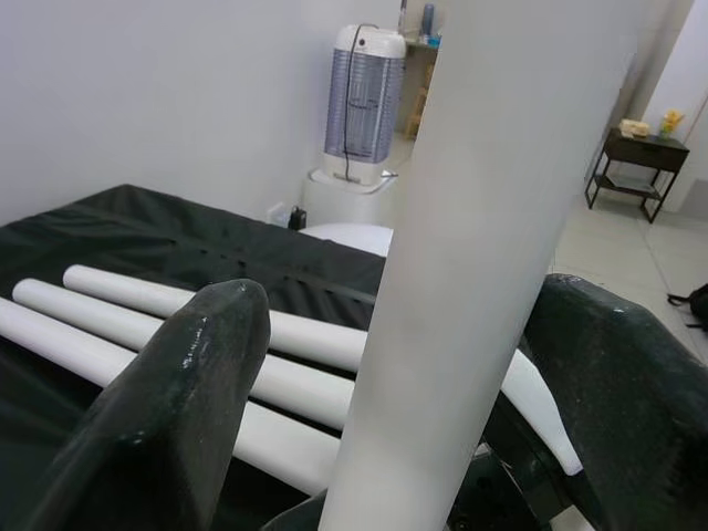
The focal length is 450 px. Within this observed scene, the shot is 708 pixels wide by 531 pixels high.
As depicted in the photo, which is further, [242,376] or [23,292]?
[23,292]

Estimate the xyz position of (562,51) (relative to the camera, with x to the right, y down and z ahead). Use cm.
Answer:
(3.1, -3.3, 6.8)

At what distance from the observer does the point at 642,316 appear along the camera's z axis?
0.230ft

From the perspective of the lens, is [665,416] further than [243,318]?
No

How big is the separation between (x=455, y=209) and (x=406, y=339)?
2.7cm

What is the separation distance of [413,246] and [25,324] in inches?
15.03

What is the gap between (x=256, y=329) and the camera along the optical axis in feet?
0.31

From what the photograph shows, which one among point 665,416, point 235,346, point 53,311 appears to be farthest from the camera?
point 53,311

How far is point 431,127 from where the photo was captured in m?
0.08

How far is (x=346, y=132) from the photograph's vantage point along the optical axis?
112.4 centimetres

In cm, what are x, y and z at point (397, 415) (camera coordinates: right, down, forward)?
(0.8, 3.1, 9.1)

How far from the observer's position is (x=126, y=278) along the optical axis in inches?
16.22

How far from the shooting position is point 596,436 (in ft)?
0.24

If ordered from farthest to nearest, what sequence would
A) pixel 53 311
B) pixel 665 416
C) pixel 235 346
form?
pixel 53 311 → pixel 235 346 → pixel 665 416

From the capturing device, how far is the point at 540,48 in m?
0.07

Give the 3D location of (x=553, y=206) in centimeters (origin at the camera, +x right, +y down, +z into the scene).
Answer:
(3.4, -1.0, 7.7)

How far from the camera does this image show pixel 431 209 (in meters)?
0.08

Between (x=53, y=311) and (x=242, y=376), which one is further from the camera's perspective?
(x=53, y=311)

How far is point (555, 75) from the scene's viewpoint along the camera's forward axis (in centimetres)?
6.9

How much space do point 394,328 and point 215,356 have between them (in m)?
0.04

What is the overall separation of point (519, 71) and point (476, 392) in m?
0.06

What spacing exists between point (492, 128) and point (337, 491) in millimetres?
89
